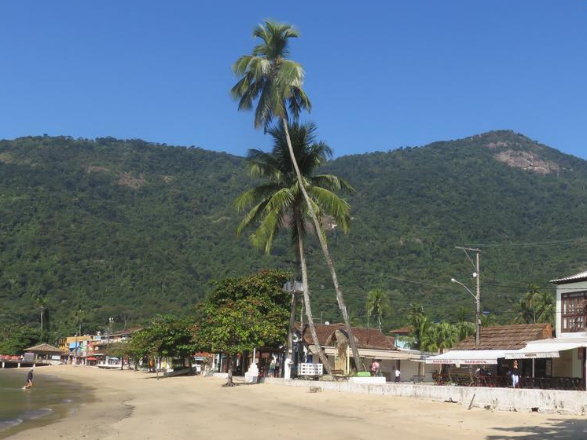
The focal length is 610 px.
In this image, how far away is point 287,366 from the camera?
3566 centimetres

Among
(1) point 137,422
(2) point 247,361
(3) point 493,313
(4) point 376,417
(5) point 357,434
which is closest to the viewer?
(5) point 357,434

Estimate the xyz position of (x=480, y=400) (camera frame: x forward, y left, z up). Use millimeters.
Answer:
(17264, -5512, -5309)

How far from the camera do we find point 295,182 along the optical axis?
33.0 m

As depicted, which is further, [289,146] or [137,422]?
[289,146]

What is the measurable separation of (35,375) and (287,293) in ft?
164

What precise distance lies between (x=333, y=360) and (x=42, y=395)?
820 inches

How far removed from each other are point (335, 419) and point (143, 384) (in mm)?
34206

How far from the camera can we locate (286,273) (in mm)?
44430

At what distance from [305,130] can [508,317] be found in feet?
171

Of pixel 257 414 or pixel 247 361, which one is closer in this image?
pixel 257 414

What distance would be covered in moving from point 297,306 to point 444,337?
2091cm

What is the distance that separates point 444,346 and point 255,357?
22669 mm

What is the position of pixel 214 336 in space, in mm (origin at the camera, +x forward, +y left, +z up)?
(37985, 4916, -7301)

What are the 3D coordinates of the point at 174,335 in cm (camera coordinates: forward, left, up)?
(5581, 1076, -1061)

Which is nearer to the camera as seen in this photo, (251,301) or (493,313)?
(251,301)

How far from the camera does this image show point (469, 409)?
16.3m

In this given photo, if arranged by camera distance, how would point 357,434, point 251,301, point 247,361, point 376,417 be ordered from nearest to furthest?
point 357,434, point 376,417, point 251,301, point 247,361

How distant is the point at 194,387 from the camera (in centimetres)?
3664

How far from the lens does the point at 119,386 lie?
154 feet

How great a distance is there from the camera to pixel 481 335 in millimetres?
31857

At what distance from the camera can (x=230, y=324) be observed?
36.9 metres

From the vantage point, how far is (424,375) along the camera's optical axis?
1662 inches
